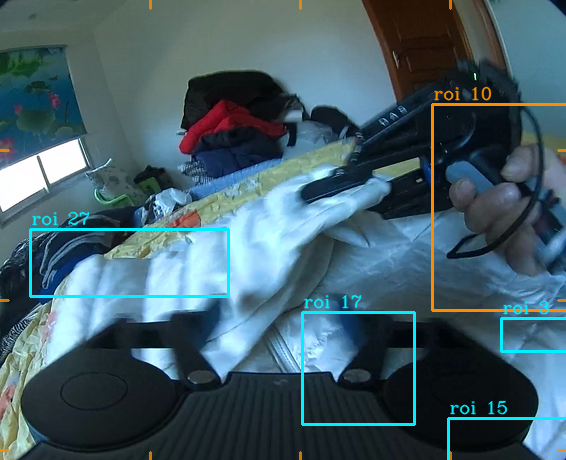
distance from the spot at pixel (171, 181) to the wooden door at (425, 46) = 8.7 ft
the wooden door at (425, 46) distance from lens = 5.1 ft
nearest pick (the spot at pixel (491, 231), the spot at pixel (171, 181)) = the spot at pixel (491, 231)
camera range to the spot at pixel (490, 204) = 0.4 ft
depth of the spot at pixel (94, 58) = 6.1 ft
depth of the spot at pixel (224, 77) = 5.3 ft
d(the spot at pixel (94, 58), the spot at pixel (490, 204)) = 11.0 ft
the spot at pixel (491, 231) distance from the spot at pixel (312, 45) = 7.2 ft
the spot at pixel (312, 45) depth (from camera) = 5.7 ft
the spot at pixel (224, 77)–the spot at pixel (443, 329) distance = 6.5 ft
